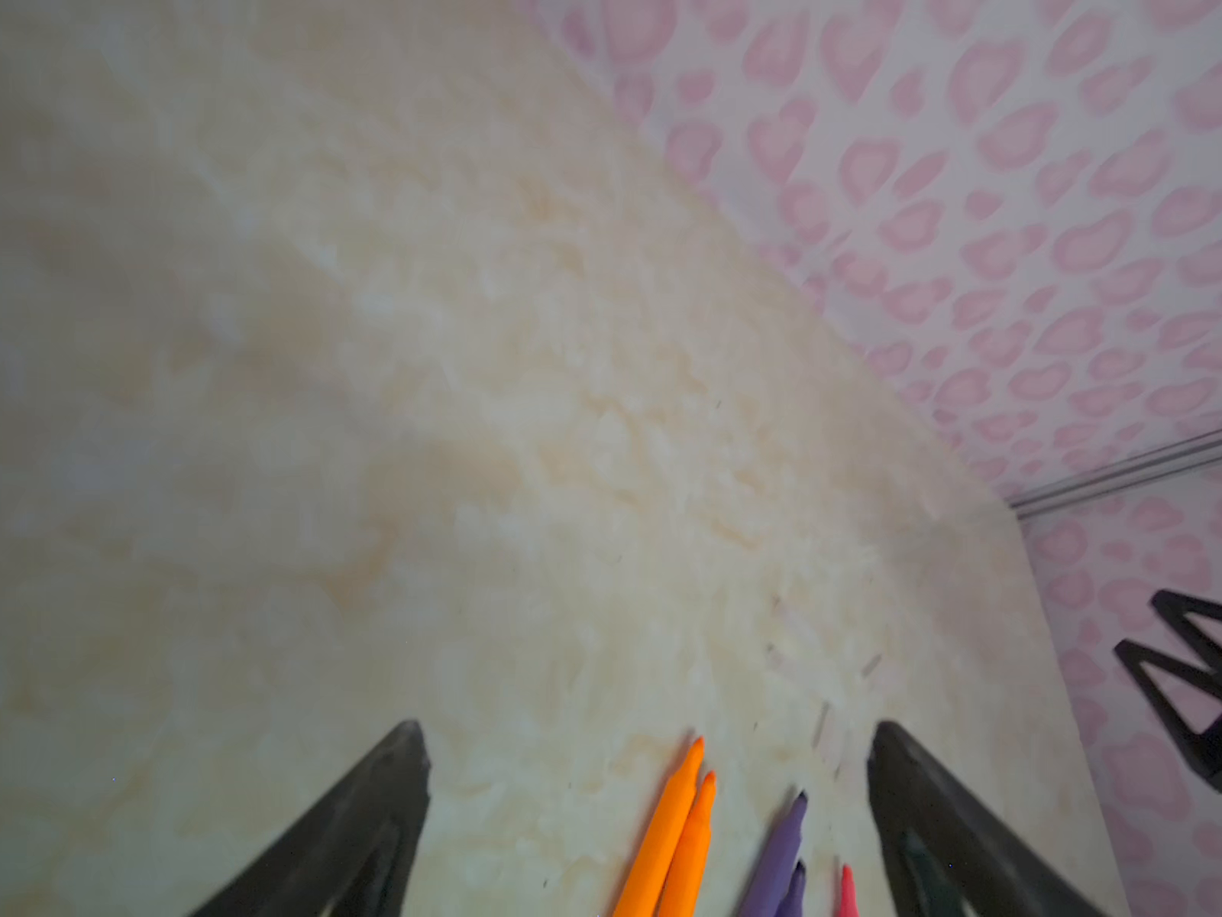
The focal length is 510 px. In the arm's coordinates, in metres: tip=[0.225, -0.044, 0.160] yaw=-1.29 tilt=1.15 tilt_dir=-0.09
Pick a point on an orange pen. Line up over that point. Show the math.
Orange pen: pixel (685, 876)
Spot straight below the gripper: (391, 770)
Offset right in the image ≈ 0.139 m
Offset up in the image ≈ -0.039 m
Image right, in the arm's axes = (cos(yaw), sin(yaw)) = (cos(-1.29), sin(-1.29)) = (0.277, -0.961)
Image up, in the arm's axes = (-sin(yaw), cos(yaw)) = (0.961, 0.277)
Move = offset right × image right + offset up × image up = 0.139 × (0.277, -0.961) + (-0.039) × (0.961, 0.277) = (0.001, -0.144) m
New position = tip + move = (0.225, -0.044) + (0.001, -0.144) = (0.226, -0.188) m
Length of the move = √(0.001² + (-0.144)²) = 0.144 m
Lined up already (within 0.02 m)? 0.144 ≥ 0.02, so no
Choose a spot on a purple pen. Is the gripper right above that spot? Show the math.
Purple pen: pixel (781, 848)
Spot straight below the gripper: (391, 770)
Offset right in the image ≈ 0.208 m
Offset up in the image ≈ -0.032 m
Image right, in the arm's axes = (cos(yaw), sin(yaw)) = (cos(-1.29), sin(-1.29)) = (0.277, -0.961)
Image up, in the arm's axes = (-sin(yaw), cos(yaw)) = (0.961, 0.277)
Move = offset right × image right + offset up × image up = 0.208 × (0.277, -0.961) + (-0.032) × (0.961, 0.277) = (0.027, -0.209) m
New position = tip + move = (0.225, -0.044) + (0.027, -0.209) = (0.252, -0.253) m
Length of the move = √(0.027² + (-0.209)²) = 0.211 m
Lined up (within 0.02 m)? 0.211 ≥ 0.02, so no
